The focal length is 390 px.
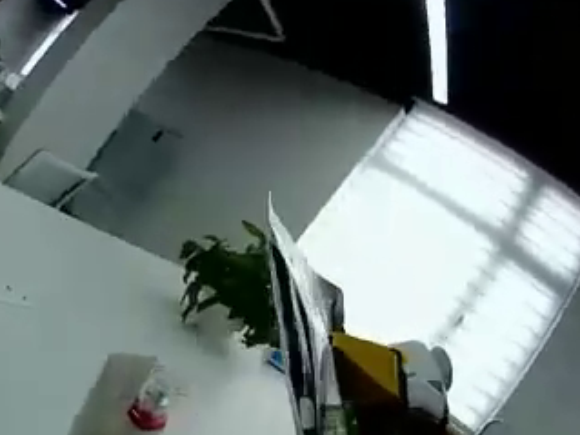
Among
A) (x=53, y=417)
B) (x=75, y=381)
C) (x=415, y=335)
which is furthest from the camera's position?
(x=415, y=335)

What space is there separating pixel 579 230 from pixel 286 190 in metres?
2.176

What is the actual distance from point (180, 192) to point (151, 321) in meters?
2.383

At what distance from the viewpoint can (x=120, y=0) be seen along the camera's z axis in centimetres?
234.3

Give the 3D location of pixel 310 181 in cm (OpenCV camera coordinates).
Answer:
(14.7, -27.4, 286.9)

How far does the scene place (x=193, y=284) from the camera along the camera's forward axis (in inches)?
40.43

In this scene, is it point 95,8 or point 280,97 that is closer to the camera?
point 95,8

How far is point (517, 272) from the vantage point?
2.189m

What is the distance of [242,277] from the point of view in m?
1.019

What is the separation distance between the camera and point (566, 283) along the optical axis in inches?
80.17

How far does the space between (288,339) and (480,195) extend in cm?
269.2

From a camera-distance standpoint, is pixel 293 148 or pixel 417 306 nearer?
pixel 417 306

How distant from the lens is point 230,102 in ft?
11.043

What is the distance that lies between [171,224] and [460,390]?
2493 millimetres

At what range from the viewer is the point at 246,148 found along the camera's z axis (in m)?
3.125

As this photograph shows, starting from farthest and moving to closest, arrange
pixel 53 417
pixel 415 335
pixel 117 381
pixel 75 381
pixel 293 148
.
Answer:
pixel 293 148 > pixel 415 335 > pixel 75 381 > pixel 53 417 > pixel 117 381

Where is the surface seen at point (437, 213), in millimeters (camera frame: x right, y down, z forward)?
(1009, -50, 2517)

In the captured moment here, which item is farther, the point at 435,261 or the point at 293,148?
the point at 293,148

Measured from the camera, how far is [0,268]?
0.554 m

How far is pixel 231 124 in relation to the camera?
3.261 meters

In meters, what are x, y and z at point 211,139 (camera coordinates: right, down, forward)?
(-0.675, -0.694, 3.258)

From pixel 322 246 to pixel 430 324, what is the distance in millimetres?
923

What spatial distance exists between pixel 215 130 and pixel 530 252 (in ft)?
8.762
